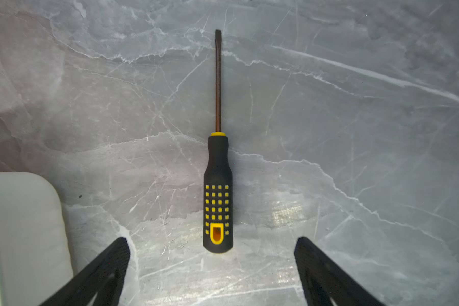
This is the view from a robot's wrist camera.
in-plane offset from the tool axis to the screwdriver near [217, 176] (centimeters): right by 0.3; up by 0.4
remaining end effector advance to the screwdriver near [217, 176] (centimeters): 5.6
